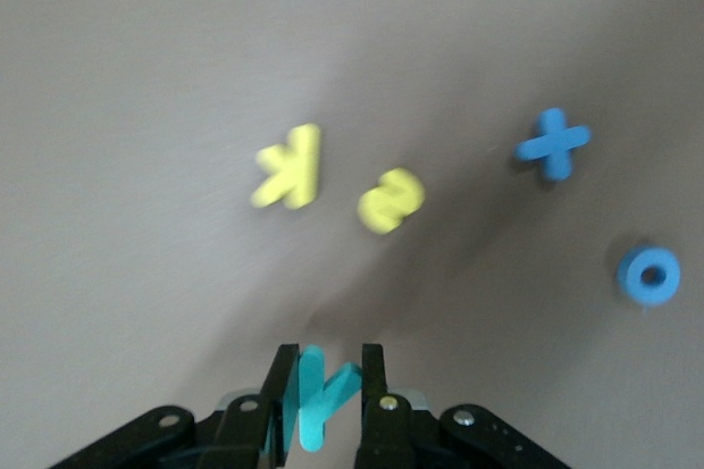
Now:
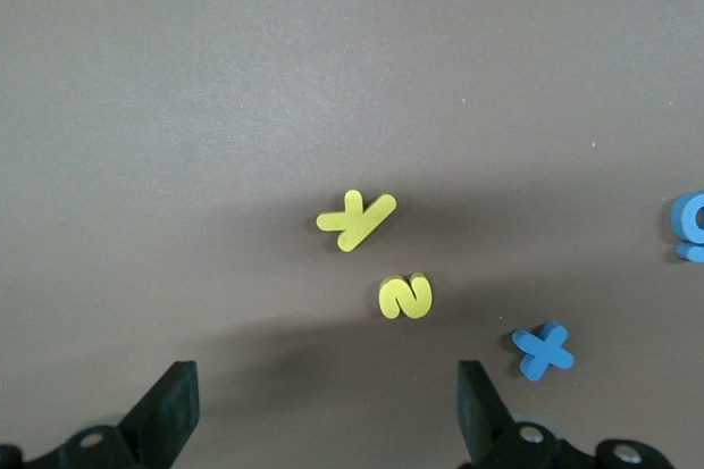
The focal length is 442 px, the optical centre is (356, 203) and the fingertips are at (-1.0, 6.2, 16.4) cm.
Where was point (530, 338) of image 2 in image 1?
[533, 143]
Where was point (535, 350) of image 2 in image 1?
[545, 149]
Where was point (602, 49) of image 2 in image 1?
out of view
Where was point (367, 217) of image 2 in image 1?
[300, 159]
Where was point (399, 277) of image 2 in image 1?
[373, 187]
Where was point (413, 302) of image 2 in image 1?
[404, 196]
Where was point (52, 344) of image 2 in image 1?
out of view
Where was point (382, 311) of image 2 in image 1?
[384, 230]
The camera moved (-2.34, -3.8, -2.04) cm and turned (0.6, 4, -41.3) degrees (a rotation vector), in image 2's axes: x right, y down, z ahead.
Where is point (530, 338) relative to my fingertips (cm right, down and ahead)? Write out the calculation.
In image 1: (533, 143)
Lens distortion: small
With the camera's turn undone = (533, 143) rotated by (-0.6, -4, 41.3) degrees = (495, 267)
Shift in y = 267 - 338 = -71 px
Pixels from centre = 267 - 203 = 64 px
Depth = (focal length * move down - pixels from centre * move ahead) / shift = (442 * (-3.8) - 64 * (-2.04)) / (-71) = (-1679.6 - (-130.56)) / (-71) = -1549.04 / (-71) = 21.8 cm
Right of the camera = (x - centre x) * depth / focal length = (530 - 356) * 21.8 / 442 = 8.6 cm
Down from the camera = (y - centre y) * depth / focal length = (338 - 203) * 21.8 / 442 = 6.7 cm
From the fingertips = (right, down, depth) - fingertips = (8.6, 6.7, 21.8) - (-1.0, 6.2, 16.4) = (9.6, 0.5, 5.4) cm
Is that point where the fingertips would close? no
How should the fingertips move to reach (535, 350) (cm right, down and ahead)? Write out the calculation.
In image 1: (545, 149)
Lens distortion: small
With the camera's turn undone = (545, 149) rotated by (-0.6, -4, 41.3) degrees = (499, 279)
Shift in y = 279 - 350 = -71 px
Pixels from centre = 279 - 203 = 76 px
Depth = (focal length * move down - pixels from centre * move ahead) / shift = (442 * (-3.8) - 76 * (-2.04)) / (-71) = (-1679.6 - (-155.04)) / (-71) = -1524.56 / (-71) = 21.5 cm
Right of the camera = (x - centre x) * depth / focal length = (535 - 356) * 21.5 / 442 = 8.7 cm
Down from the camera = (y - centre y) * depth / focal length = (350 - 203) * 21.5 / 442 = 7.2 cm
From the fingertips = (right, down, depth) - fingertips = (8.7, 7.2, 21.5) - (-1.0, 6.2, 16.4) = (9.7, 1.0, 5.1) cm
Is that point where the fingertips would close? no
